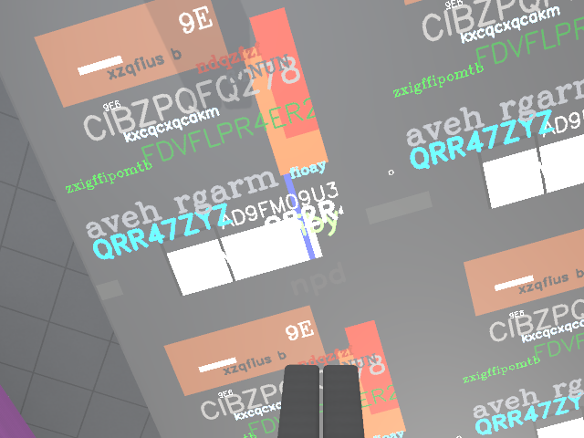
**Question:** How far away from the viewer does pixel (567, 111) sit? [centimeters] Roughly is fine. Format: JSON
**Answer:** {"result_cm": 14}

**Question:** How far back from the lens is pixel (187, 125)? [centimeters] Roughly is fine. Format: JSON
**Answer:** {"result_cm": 14}

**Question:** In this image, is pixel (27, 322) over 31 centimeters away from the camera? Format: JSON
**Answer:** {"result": false}

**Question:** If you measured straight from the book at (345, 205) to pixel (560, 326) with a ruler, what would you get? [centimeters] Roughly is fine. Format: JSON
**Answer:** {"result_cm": 7}

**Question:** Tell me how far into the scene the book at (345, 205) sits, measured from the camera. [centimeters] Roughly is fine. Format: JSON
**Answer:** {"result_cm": 15}

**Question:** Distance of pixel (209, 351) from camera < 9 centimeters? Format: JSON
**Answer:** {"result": false}

